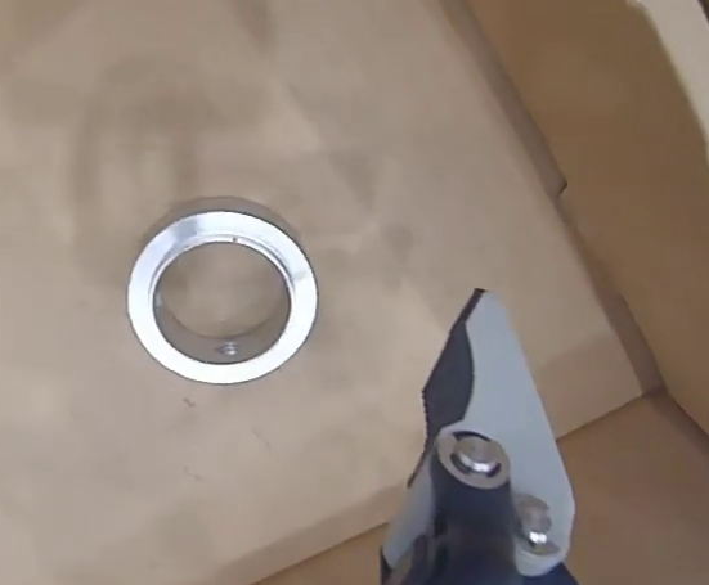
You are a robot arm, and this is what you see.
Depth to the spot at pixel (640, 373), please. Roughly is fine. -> ~20 centimetres
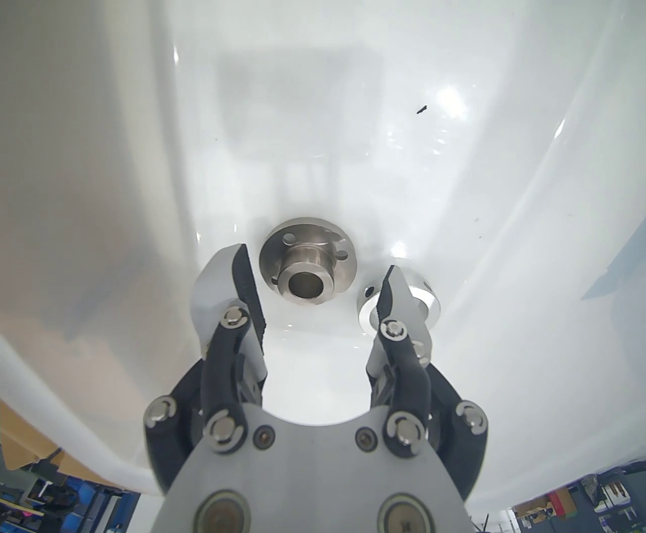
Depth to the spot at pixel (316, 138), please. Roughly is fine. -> ~11 centimetres
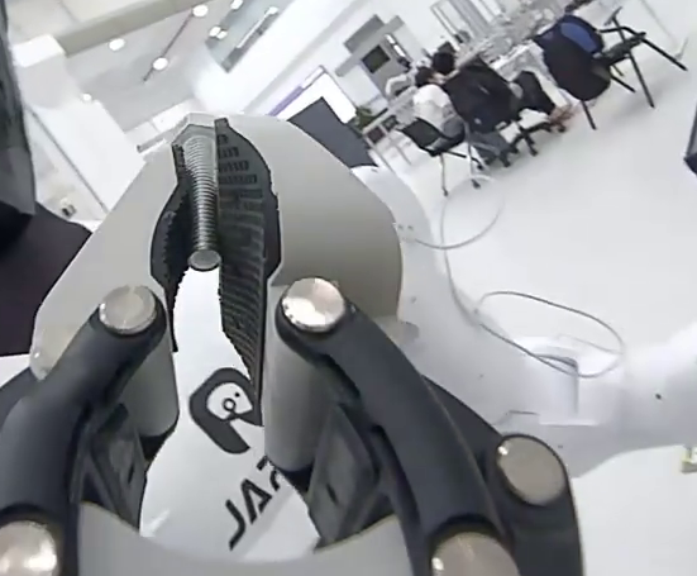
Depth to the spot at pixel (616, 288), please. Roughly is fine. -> ~271 centimetres
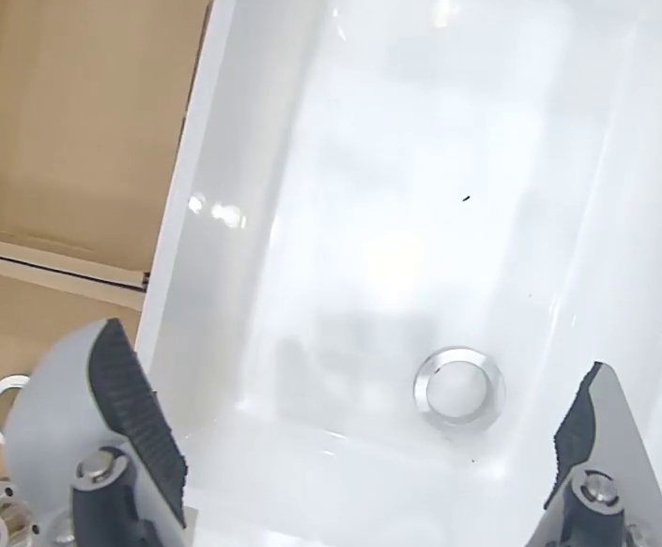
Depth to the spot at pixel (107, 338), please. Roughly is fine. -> ~10 centimetres
